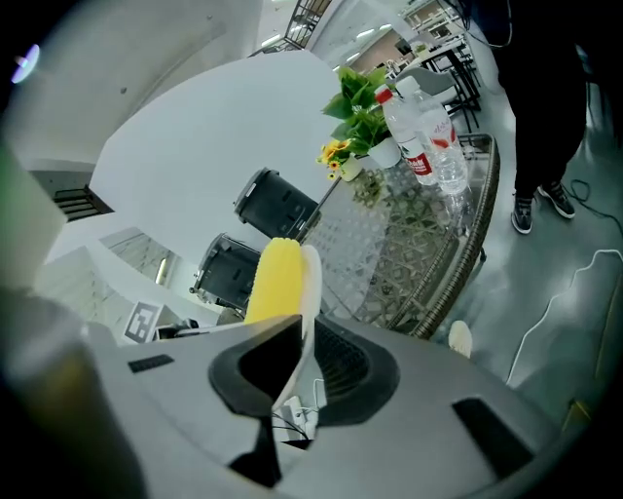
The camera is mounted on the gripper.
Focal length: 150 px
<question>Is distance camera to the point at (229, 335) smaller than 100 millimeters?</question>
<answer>yes</answer>
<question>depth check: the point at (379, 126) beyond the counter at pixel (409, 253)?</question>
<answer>yes</answer>
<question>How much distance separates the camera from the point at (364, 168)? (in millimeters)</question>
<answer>~567 millimeters</answer>
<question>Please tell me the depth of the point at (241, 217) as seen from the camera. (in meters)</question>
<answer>~1.311 meters</answer>
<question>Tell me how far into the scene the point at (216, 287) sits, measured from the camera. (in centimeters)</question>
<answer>~127.7 centimeters</answer>
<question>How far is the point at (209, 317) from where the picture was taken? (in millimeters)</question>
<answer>~1269 millimeters</answer>
